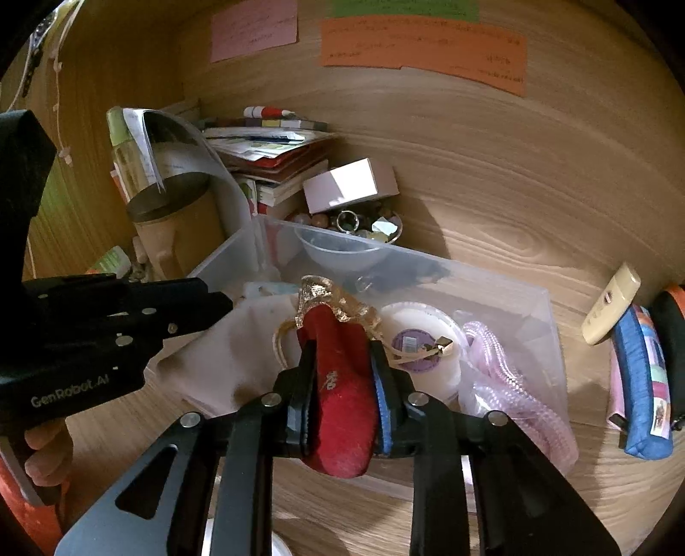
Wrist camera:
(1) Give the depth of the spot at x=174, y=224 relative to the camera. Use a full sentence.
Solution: Looking through the camera, the spot at x=174, y=224 is about 19.0 cm away.
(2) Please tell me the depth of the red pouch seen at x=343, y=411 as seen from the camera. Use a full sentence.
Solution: The camera depth at the red pouch seen at x=343, y=411 is 7.6 cm.
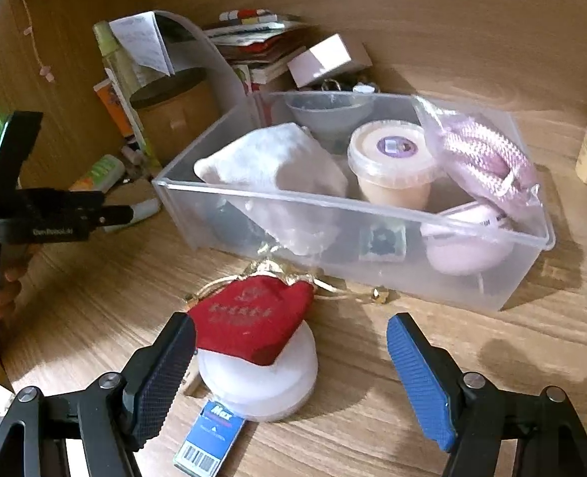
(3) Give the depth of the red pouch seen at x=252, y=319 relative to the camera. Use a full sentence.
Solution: Looking through the camera, the red pouch seen at x=252, y=319 is about 15.7 cm away.
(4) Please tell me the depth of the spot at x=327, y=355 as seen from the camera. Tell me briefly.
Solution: The camera depth at the spot at x=327, y=355 is 17.8 cm.
